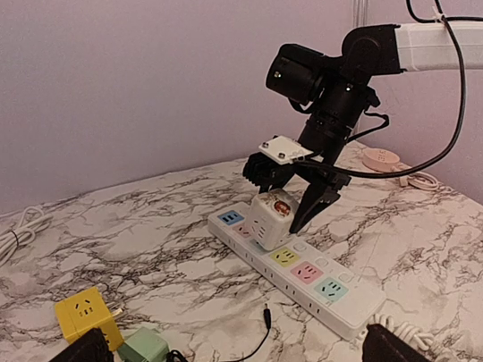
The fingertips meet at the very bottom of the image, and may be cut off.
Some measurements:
the power strip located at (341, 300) side relative to gripper (left/right):
right
the yellow cube socket located at (82, 312) offset from gripper (L/R) (centimeters):
16.5 left
the yellow cube socket located at (82, 312) offset from fingertips along pointing direction (centimeters):
14.0
the power strip depth along approach from fingertips (centimeters):
18.4
